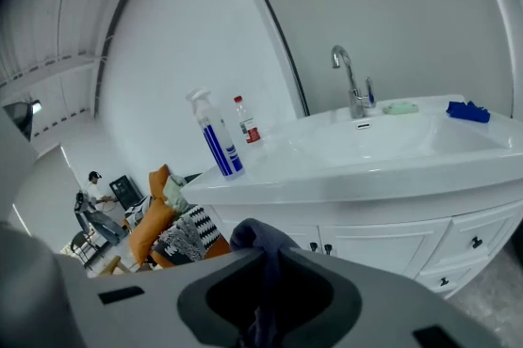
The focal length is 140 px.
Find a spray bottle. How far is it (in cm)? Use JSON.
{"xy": [211, 122], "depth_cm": 29.6}
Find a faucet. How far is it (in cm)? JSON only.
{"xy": [355, 100], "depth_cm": 43.6}
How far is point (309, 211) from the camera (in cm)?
27.2
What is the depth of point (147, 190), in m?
1.991
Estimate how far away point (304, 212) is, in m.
0.277
